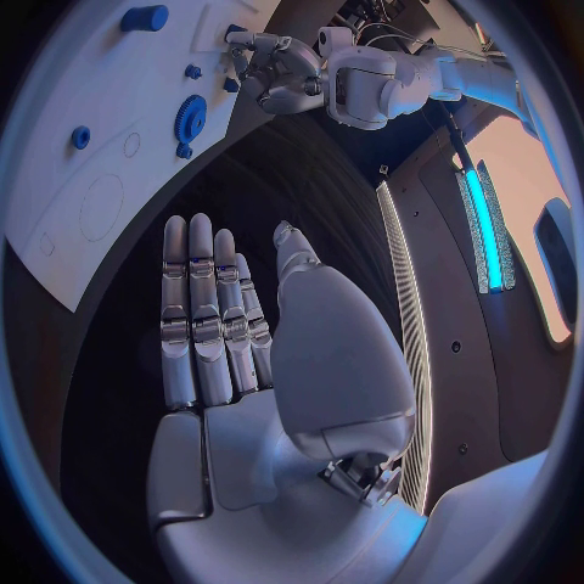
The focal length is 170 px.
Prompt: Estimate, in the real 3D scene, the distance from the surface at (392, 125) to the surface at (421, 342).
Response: Approximately 2.52m.

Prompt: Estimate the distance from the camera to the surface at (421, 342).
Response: Approximately 1.17m.

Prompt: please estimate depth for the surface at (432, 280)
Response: Approximately 1.26m.

